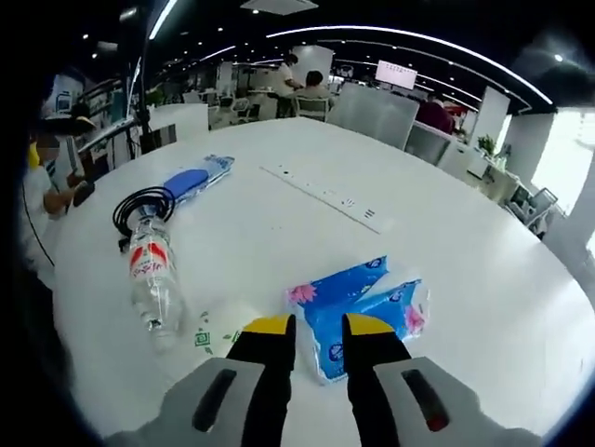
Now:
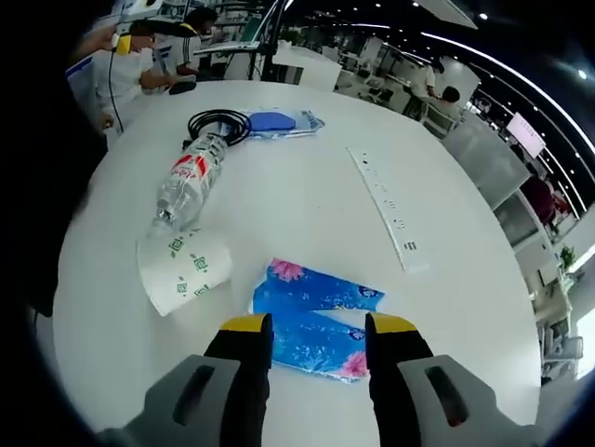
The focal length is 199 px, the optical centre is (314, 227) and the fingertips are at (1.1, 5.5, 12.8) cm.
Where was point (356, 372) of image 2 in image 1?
[417, 323]
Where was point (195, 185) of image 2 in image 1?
[166, 274]
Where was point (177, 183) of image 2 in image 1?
[147, 282]
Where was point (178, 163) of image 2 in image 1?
[133, 262]
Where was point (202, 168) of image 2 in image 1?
[160, 253]
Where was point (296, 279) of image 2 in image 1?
[315, 295]
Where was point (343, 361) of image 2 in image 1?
[403, 320]
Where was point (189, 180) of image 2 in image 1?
[156, 272]
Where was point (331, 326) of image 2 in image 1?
[375, 301]
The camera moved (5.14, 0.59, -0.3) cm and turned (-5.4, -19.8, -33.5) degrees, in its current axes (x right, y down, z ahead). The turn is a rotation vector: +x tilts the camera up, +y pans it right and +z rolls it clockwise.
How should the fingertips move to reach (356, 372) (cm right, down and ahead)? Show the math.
In image 1: (417, 323)
Lens distortion: noticeable, but triangulation still works here
Corrected for the turn = (417, 323) rotated by (5.4, 19.8, 33.5) degrees = (427, 386)
Parallax in x = 427 - 356 = 71 px
Pixels from centre = 427 - 314 = 113 px
Depth = (focal length * move right - pixels from centre * move ahead) / parallax = (199 * 5.14 - 113 * (-0.3)) / 71 = (1022.86 - (-33.9)) / 71 = 1056.76 / 71 = 14.9 cm
Right of the camera ~ 4.0 cm
Down from the camera ~ 14.0 cm
From the fingertips = (right, down, depth) - fingertips = (4.0, 14.0, 14.9) - (1.1, 5.5, 12.8) = (2.9, 8.5, 2.1) cm
Between the fingers? no
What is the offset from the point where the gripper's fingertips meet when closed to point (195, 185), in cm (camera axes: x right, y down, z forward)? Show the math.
In image 1: (166, 274)
Lens distortion: too large to triangulate
Depth ~ 19.2 cm
Right of the camera ~ -13.5 cm
Down from the camera ~ -4.7 cm
From the fingertips = (right, down, depth) - fingertips = (-13.5, -4.7, 19.2) - (1.1, 5.5, 12.8) = (-14.6, -10.2, 6.4) cm
Between the fingers? no
